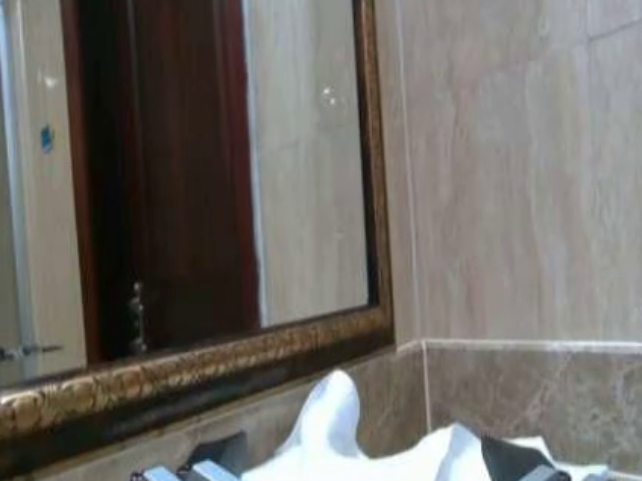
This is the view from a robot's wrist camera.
Operator: Tell me the distance from the camera to the surface at (243, 37). [inches] Leave out the unit.
Robot: 41.9
Operator: the surface at (248, 147) further than 80in from cam
True or false?
Robot: false
Operator: Depth reading at the surface at (170, 75) (inches)? Leave out the unit.
Robot: 51.4
